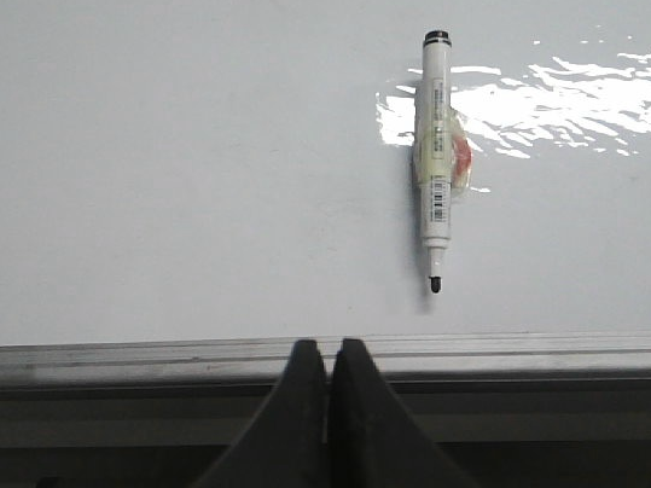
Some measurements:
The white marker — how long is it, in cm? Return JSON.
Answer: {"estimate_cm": 13}
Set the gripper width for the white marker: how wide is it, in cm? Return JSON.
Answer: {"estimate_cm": 2}
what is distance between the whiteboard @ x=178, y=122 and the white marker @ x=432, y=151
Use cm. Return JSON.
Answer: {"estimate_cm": 14}
